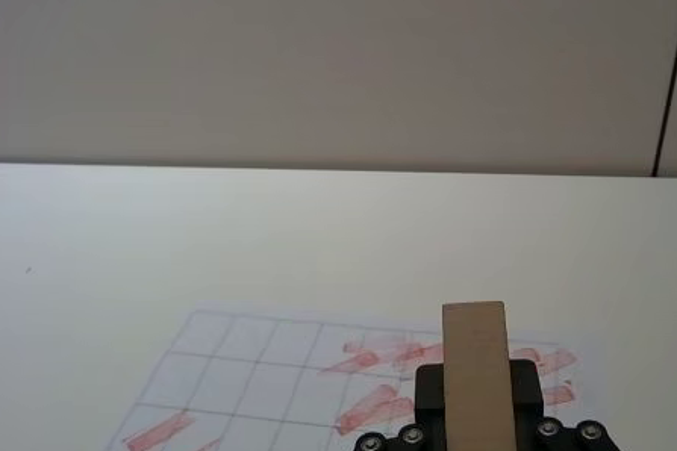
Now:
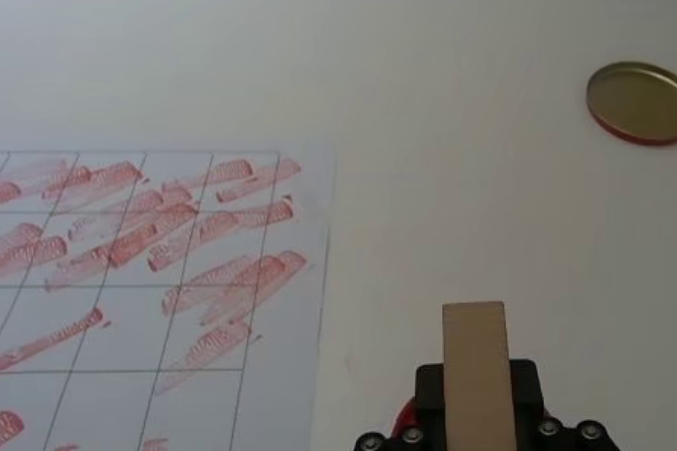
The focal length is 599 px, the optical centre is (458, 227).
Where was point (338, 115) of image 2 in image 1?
[599, 316]
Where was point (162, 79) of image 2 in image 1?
[465, 276]
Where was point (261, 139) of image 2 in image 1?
[542, 332]
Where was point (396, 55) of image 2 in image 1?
[640, 266]
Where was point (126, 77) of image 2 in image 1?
[439, 273]
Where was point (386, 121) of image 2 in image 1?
[638, 324]
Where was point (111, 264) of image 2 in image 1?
hidden
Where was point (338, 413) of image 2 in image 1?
out of view
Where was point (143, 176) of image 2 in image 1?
hidden
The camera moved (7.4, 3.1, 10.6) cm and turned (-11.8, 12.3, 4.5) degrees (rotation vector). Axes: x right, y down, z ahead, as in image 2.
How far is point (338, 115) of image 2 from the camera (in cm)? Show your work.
Same point in image 1: (599, 316)
Lens distortion: small
Without the rotation = (599, 316) rotated by (11.8, -12.3, -4.5) degrees = (469, 185)
Shift in x = 469 - 338 = 131 px
Pixels from centre = 469 - 458 = 11 px
Depth = (focal length * move right - pixels from centre * move ahead) / shift = (599 * 7.4 - 11 * 10.6) / 131 = (4432.6 - 116.6) / 131 = 4316 / 131 = 32.9 cm
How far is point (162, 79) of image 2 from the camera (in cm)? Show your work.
Same point in image 1: (465, 276)
Lens distortion: small
Without the rotation = (465, 276) rotated by (11.8, -12.3, -4.5) degrees = (333, 156)
Shift in x = 333 - 162 = 171 px
Pixels from centre = 333 - 458 = -125 px
Depth = (focal length * move right - pixels from centre * move ahead) / shift = (599 * 7.4 - (-125) * 10.6) / 171 = (4432.6 - (-1325)) / 171 = 5757.6 / 171 = 33.7 cm
